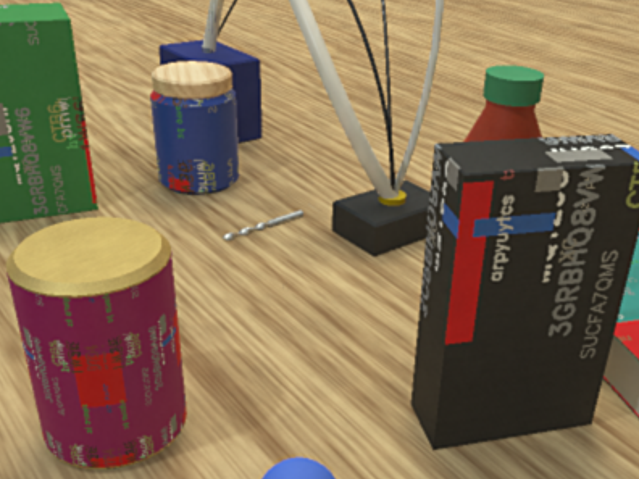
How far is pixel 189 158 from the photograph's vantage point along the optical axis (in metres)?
0.670

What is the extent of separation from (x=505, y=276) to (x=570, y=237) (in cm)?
3.6

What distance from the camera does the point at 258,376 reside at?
45.9 centimetres

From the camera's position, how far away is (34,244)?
1.220 feet

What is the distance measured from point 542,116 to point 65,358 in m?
0.709

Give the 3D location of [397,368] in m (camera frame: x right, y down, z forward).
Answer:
(0.049, 0.080, 0.467)

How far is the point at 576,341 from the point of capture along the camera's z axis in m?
0.387

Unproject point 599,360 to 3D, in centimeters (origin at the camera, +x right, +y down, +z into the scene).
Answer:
(15.0, 6.5, 39.7)

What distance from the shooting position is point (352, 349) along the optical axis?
1.591 ft

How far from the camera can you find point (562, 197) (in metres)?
0.344

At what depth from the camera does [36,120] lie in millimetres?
611

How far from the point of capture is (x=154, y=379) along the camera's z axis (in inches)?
14.84
